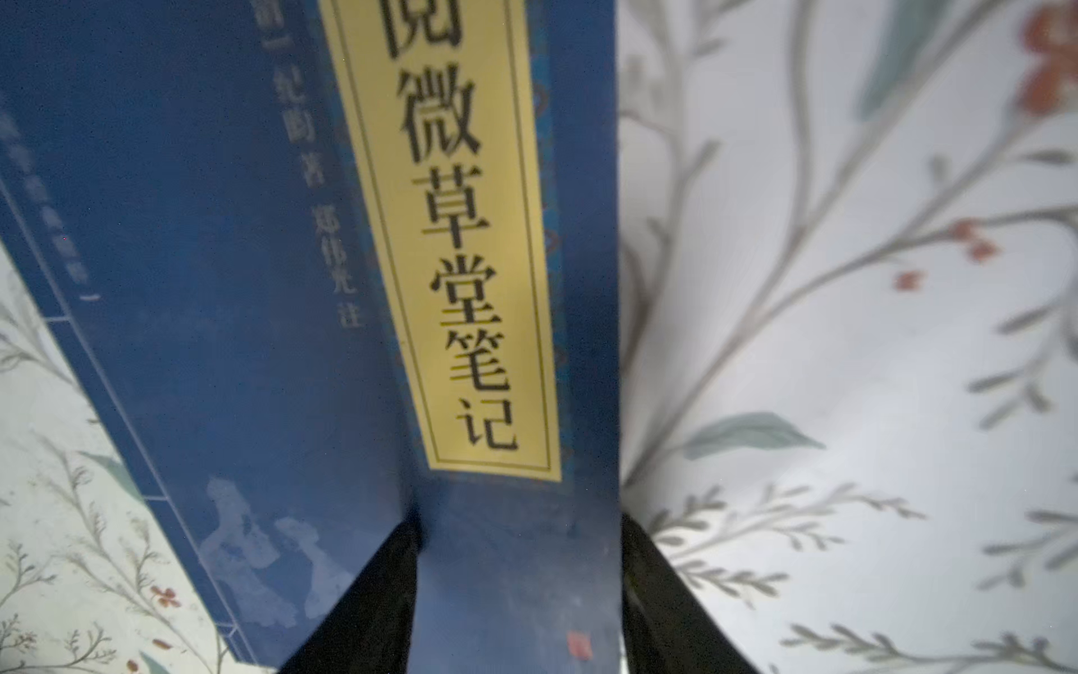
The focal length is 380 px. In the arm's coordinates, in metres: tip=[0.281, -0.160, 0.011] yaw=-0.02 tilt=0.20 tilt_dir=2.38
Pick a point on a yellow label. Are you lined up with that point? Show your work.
Yellow label: pixel (432, 68)
Spot straight below the gripper: (525, 546)
Offset right in the picture ≈ -0.015 m
Offset up in the picture ≈ 0.096 m
Picture right, in the arm's axes = (cos(yaw), sin(yaw)) = (cos(-0.02), sin(-0.02)) = (1.000, -0.020)
Picture up, in the arm's axes = (-sin(yaw), cos(yaw)) = (0.020, 1.000)
Move = offset right × picture right + offset up × picture up = -0.015 × (1.000, -0.020) + 0.096 × (0.020, 1.000) = (-0.013, 0.096) m
Goal = tip + move = (0.281, -0.160) + (-0.013, 0.096) = (0.268, -0.064) m
Length of the move = √((-0.013)² + 0.096²) = 0.097 m
Lined up (within 0.02 m)? 0.097 ≥ 0.02, so no
